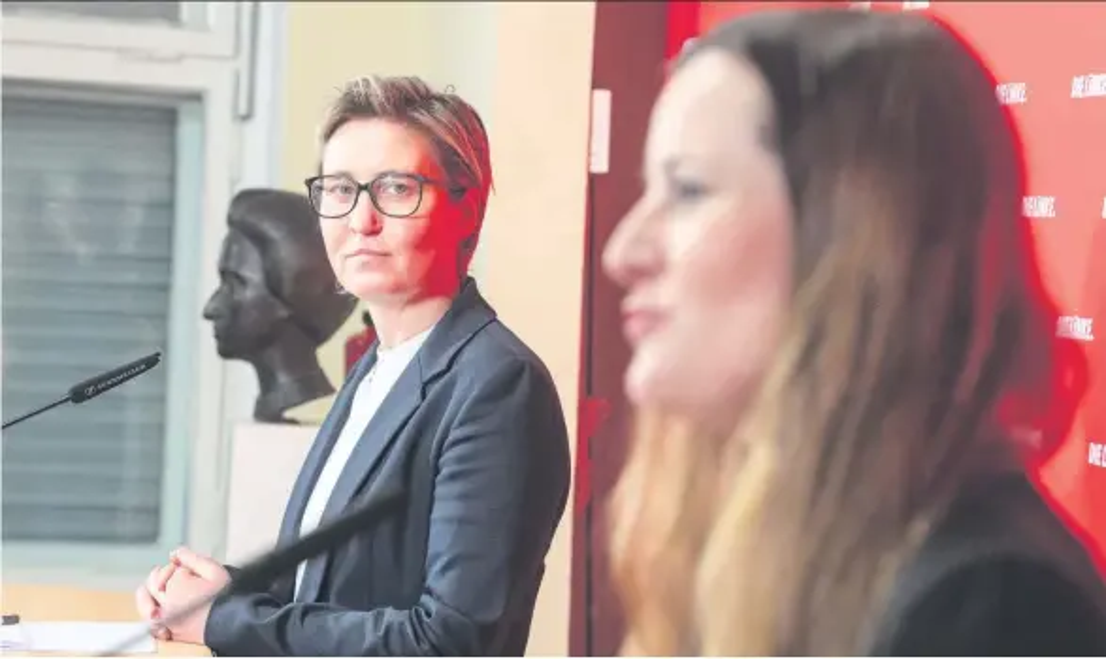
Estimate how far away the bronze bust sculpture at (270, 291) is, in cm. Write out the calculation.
Endpoints: (236, 195), (330, 395)
Real size ≈ 27.5 cm
Apparent size = √((330 - 236)² + (395 - 195)²) = 221 px
Focal length ≈ 2710 px
Depth = focal length × real size / apparent size = 2710 × 27.5 / 221 = 337.2 cm
